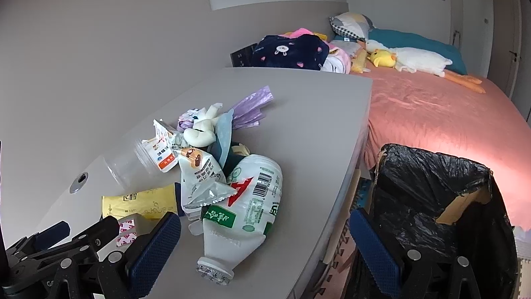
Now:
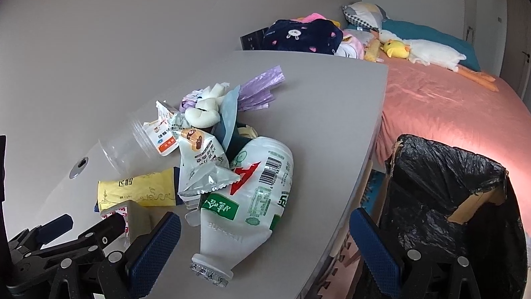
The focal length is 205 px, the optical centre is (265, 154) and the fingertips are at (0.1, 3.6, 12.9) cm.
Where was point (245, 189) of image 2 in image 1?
[241, 201]
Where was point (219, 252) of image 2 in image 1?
[221, 255]
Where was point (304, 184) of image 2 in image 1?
[292, 195]
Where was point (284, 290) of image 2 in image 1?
[278, 287]
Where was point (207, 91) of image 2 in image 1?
[203, 112]
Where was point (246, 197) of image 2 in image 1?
[242, 208]
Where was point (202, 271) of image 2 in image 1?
[207, 271]
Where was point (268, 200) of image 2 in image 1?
[261, 210]
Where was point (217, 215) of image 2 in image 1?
[218, 224]
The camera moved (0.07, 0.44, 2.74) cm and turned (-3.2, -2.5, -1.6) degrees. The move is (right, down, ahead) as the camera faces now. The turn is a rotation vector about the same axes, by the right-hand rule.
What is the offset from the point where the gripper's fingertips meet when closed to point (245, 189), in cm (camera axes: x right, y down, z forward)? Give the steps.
Match in image 1: (241, 201)
Lens distortion: small
With the camera's turn undone = (241, 201) rotated by (3.2, 2.5, 1.6) degrees = (249, 188)
Parallax in x = 249 - 245 = 4 px, too small to triangulate
Depth by eye ~ 16.9 cm
Right of the camera = (x - centre x) * depth / focal length = (245 - 265) * 16.9 / 205 = -1.6 cm
Down from the camera = (y - centre y) * depth / focal length = (189 - 154) * 16.9 / 205 = 2.9 cm
From the fingertips = (right, down, depth) - fingertips = (-1.6, 2.9, 16.9) - (0.1, 3.6, 12.9) = (-1.7, -0.7, 4.0) cm
Would closing now pinch that exact spot? no
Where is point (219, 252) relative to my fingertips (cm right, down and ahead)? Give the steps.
Match in image 1: (221, 255)
Lens distortion: too large to triangulate
Depth by eye ~ 13.0 cm
Right of the camera ~ -3.2 cm
Down from the camera ~ 6.9 cm
From the fingertips = (right, down, depth) - fingertips = (-3.2, 6.9, 13.0) - (0.1, 3.6, 12.9) = (-3.3, 3.3, 0.1) cm
Would closing now pinch that exact spot? no
